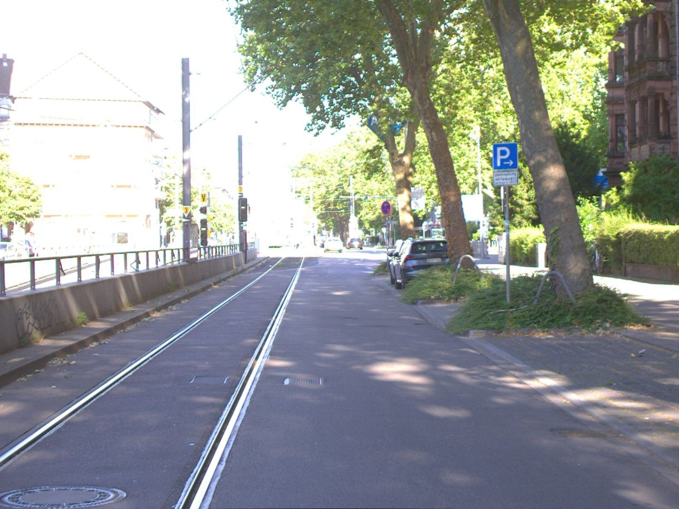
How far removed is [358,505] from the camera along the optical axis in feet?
27.1

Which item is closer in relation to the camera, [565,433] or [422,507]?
[422,507]

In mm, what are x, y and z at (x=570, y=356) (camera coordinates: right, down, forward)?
(2871, 1268, 18161)

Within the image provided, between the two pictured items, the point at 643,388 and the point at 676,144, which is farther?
the point at 676,144

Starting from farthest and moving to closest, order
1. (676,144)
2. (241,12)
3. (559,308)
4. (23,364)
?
(676,144), (241,12), (559,308), (23,364)

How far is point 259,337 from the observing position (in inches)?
852

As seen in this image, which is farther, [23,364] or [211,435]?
[23,364]

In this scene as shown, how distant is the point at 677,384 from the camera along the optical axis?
14671 mm

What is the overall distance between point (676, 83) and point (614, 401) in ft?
169

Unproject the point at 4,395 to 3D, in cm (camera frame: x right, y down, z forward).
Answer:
(-321, 134, 1391)

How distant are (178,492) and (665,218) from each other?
129 ft

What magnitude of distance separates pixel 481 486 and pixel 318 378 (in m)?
6.67

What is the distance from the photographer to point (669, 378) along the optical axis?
15246 mm

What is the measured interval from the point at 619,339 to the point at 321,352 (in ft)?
14.4

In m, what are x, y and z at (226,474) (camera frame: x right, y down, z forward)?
(-0.72, 1.39, 9.23)

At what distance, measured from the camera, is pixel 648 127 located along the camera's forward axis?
219 ft

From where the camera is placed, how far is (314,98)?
6508 centimetres

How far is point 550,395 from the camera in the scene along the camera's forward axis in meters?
14.4

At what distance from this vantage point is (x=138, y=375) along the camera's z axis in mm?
15992

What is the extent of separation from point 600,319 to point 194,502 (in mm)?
14407

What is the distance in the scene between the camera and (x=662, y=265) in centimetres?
4269

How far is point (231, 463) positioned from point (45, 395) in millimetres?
4494

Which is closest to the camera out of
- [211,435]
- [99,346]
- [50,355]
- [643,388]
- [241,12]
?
[211,435]
